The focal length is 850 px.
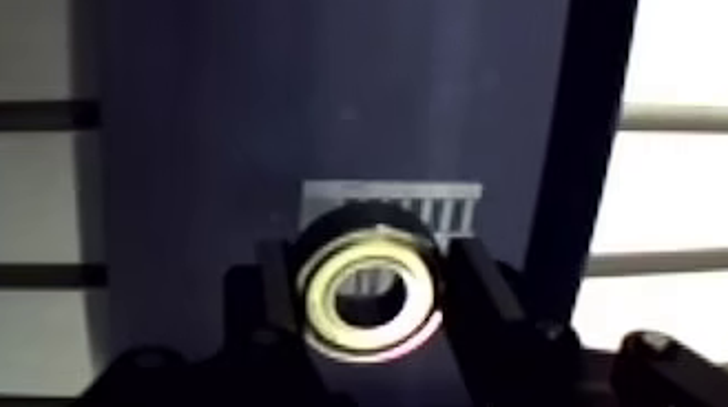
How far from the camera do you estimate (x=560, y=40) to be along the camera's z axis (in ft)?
0.718

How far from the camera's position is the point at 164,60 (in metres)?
0.204

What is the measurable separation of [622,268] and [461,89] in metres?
0.091

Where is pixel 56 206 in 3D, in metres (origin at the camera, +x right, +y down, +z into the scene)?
(-0.084, 0.001, 0.222)

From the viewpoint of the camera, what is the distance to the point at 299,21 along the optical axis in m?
0.206

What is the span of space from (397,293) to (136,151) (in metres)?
0.079

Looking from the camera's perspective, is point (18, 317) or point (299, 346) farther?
point (18, 317)

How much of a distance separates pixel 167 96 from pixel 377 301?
2.95 inches

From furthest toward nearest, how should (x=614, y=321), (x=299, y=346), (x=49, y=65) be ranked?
(x=614, y=321) → (x=49, y=65) → (x=299, y=346)

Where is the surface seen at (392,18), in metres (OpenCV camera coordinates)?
(0.008, -0.046, 0.209)

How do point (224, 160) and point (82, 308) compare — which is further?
point (82, 308)

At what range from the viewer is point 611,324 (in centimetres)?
27.3

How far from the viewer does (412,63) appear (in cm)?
21.6

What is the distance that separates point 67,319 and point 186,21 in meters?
0.100

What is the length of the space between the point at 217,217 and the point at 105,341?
0.058 metres

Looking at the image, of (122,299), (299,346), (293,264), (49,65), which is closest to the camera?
(299,346)

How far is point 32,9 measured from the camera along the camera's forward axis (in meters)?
0.197

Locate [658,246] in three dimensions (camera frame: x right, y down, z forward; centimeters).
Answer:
(9.6, 1.4, 26.5)

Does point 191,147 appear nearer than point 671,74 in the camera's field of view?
Yes

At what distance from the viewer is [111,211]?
0.715ft

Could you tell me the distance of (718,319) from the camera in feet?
0.936

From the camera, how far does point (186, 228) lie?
22.5 centimetres
